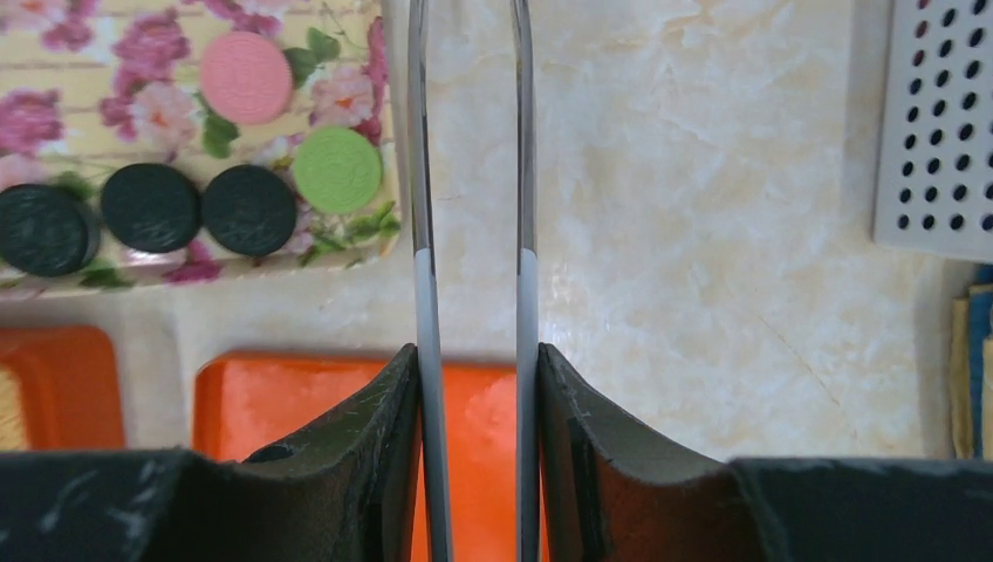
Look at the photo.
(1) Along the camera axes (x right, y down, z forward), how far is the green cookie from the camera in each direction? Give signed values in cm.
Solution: (-8.3, -6.1, 26.1)
